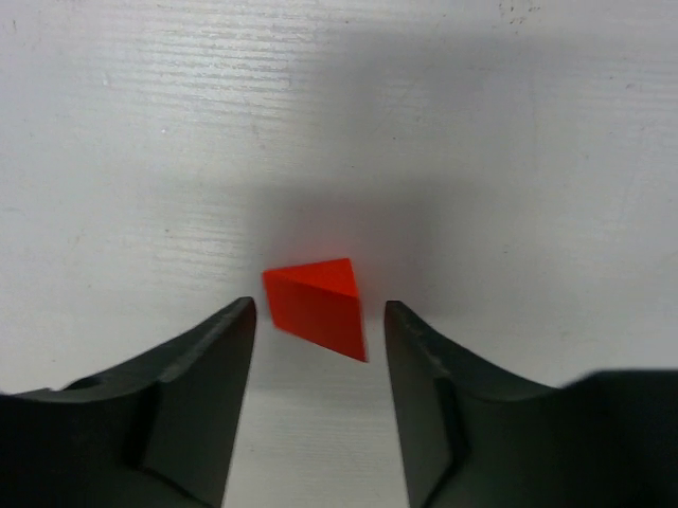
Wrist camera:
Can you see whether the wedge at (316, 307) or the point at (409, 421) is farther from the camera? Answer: the wedge at (316, 307)
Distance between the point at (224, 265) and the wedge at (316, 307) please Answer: 4.0 centimeters
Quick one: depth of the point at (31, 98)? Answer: 13.6 centimeters
